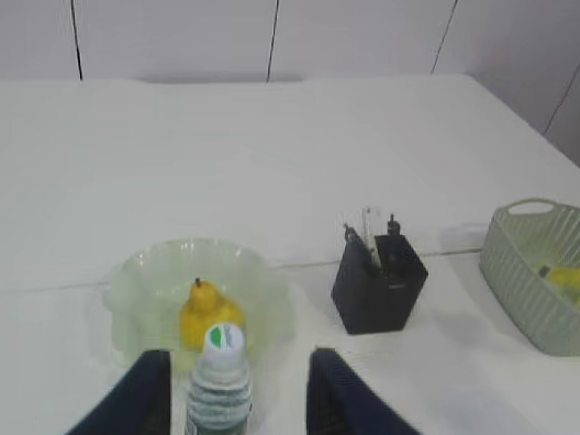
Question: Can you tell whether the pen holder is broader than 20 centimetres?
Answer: Nope

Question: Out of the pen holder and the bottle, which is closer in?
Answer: The bottle is the nearer one.

